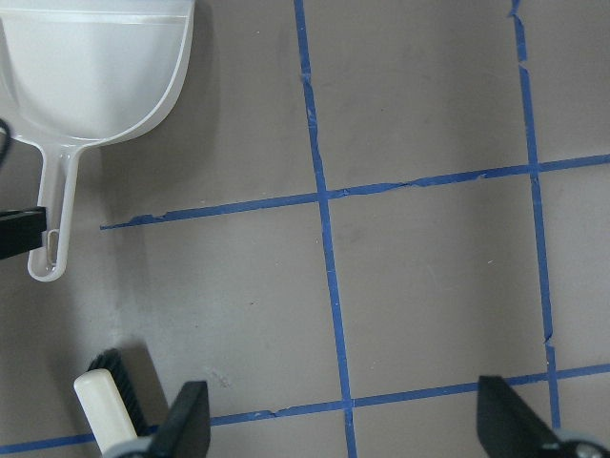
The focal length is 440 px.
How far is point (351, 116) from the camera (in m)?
0.485
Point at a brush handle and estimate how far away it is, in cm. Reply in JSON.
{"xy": [96, 390], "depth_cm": 45.1}
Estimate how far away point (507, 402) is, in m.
0.126
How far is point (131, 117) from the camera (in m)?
0.484
